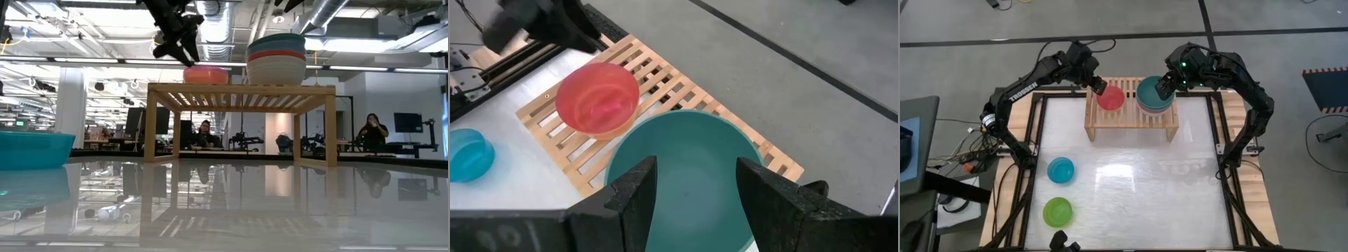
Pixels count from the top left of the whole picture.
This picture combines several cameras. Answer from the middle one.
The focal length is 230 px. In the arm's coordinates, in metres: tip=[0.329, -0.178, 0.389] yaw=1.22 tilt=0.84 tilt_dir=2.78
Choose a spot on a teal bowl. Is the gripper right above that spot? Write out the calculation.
Teal bowl: pixel (684, 164)
Going straight down, the gripper lands at: (683, 209)
Gap right in the image ≈ 0.002 m
Gap up in the image ≈ 0.050 m
Image right, in the arm's axes = (cos(yaw), sin(yaw)) = (cos(1.22), sin(1.22)) = (0.344, 0.939)
Image up, in the arm's axes = (-sin(yaw), cos(yaw)) = (-0.939, 0.344)
Move = gap right × image right + gap up × image up = 0.002 × (0.344, 0.939) + 0.050 × (-0.939, 0.344) = (-0.046, 0.019) m
Target = tip + move = (0.329, -0.178) + (-0.046, 0.019) = (0.283, -0.159) m
Distance to move = √((-0.046)² + 0.019²) = 0.050 m
Lined up (within 0.02 m)? 0.050 ≥ 0.02, so no
